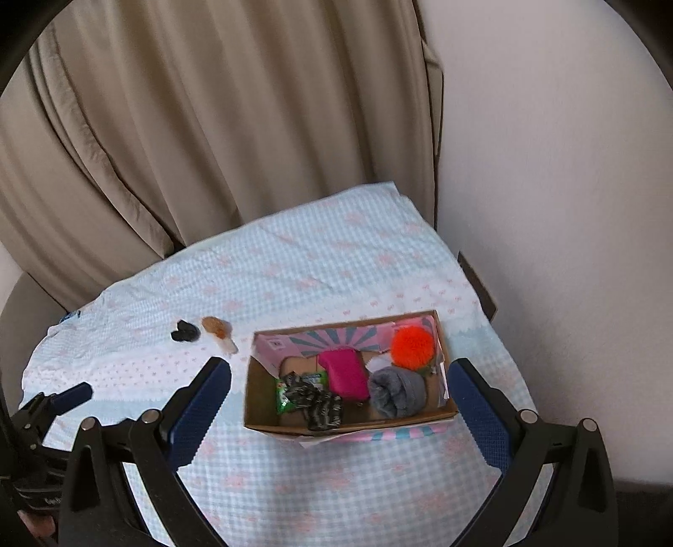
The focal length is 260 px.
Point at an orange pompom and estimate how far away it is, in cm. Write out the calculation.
Location: (412, 346)
Edges: (412, 325), (412, 370)
Span in the image = 370 - 325 = 45 px
Physical span ≈ 7.1 cm
Distance from the camera = focal length × physical span / span in the image = 260 × 7.1 / 45 = 41.0 cm
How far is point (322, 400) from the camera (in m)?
0.329
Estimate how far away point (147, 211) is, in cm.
73.3
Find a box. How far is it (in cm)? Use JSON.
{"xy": [279, 352], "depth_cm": 47.6}
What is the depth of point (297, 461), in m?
0.368
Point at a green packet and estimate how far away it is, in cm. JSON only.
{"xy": [319, 378], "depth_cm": 42.7}
